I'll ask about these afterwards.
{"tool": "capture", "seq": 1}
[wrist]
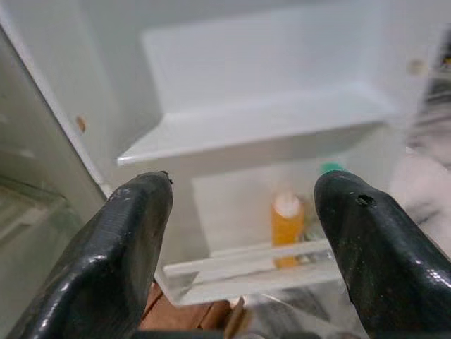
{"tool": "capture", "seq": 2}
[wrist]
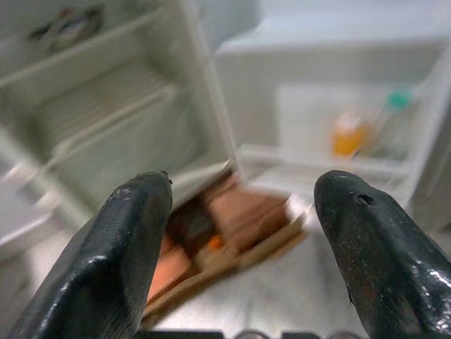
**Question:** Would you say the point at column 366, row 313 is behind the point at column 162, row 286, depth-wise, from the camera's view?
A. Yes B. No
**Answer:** B

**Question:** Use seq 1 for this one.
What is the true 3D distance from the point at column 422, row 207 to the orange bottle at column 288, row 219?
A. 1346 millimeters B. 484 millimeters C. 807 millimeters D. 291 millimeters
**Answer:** C

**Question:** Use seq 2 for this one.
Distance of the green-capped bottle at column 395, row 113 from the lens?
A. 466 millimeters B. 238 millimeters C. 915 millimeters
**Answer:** A

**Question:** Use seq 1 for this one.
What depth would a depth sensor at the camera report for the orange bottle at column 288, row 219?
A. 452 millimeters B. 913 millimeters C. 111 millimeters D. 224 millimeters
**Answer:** A

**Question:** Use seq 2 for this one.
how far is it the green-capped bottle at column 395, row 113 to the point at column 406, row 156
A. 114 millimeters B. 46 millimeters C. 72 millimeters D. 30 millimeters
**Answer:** C

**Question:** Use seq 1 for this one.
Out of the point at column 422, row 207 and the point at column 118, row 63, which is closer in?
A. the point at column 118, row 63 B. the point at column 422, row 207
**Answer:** A

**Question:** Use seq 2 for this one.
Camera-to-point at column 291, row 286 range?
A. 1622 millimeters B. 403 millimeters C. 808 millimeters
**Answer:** C

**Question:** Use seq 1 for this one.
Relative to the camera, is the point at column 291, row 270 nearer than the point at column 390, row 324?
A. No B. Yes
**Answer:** A

